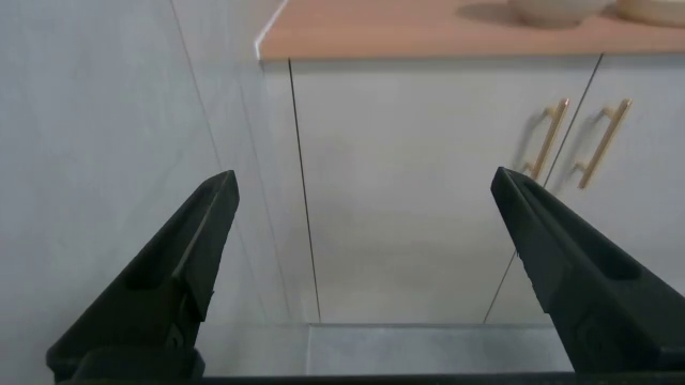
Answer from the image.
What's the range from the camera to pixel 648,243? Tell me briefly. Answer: It's about 57.4 centimetres away.
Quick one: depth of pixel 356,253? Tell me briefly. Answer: Close to 59.5 centimetres.
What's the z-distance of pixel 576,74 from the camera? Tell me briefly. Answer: Maybe 39.8 centimetres.
